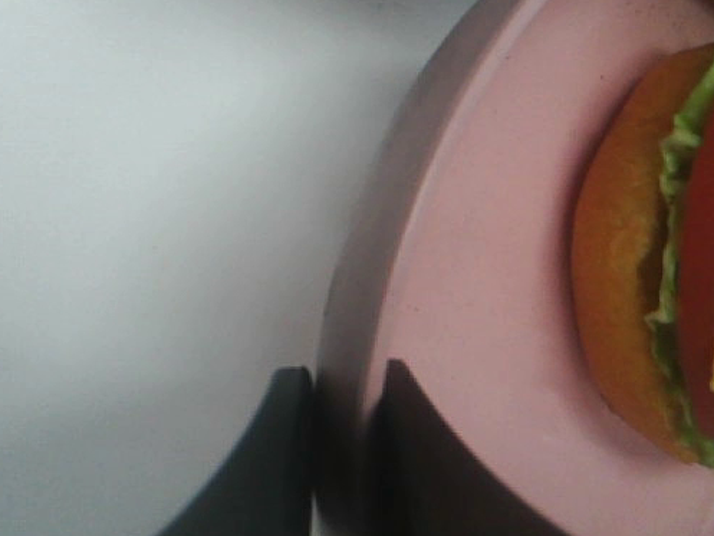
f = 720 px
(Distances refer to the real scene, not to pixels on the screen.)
| distance from the spot at (x=69, y=52) to the spot at (x=277, y=441) | 13.0 cm |
| the spot at (x=289, y=108) camera depth | 21.9 cm |
| the spot at (x=234, y=439) depth | 22.1 cm |
